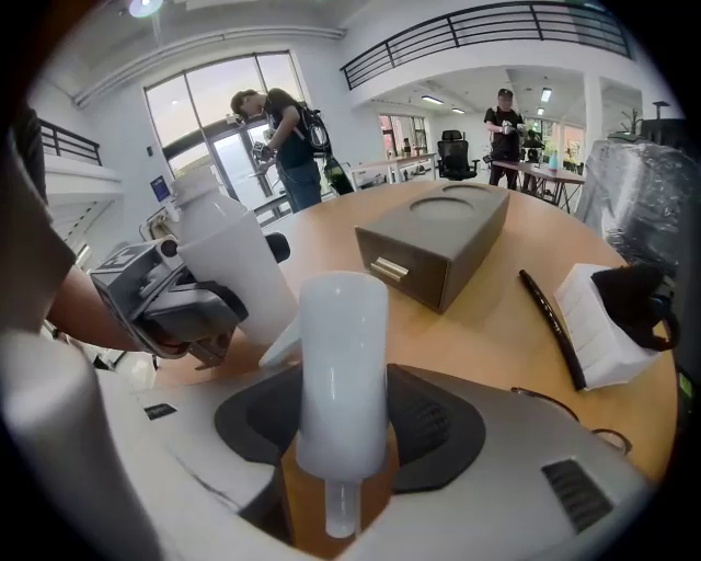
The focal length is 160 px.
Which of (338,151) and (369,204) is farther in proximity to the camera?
(338,151)

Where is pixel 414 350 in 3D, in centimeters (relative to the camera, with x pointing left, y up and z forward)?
(-7.4, -8.1, 17.2)

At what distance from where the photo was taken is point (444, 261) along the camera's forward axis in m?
0.15

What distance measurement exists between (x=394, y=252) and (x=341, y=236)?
0.28m

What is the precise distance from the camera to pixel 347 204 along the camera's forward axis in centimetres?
70.6

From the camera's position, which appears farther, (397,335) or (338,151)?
(338,151)

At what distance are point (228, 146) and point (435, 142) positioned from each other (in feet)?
32.54

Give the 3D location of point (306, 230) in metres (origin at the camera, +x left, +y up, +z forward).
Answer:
(0.157, 0.178, 0.577)

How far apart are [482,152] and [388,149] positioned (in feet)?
16.50

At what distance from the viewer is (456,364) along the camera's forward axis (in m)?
0.14

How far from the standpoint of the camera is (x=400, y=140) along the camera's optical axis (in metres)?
6.61

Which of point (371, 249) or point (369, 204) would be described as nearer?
point (371, 249)

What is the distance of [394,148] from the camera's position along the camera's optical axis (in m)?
6.66

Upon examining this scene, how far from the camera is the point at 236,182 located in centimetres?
400.8

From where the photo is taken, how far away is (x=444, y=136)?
2.67 meters

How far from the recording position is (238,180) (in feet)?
13.19

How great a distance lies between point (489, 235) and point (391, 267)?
17.4 cm

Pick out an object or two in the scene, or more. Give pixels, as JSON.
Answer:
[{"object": "thin tube", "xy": [342, 511]}]
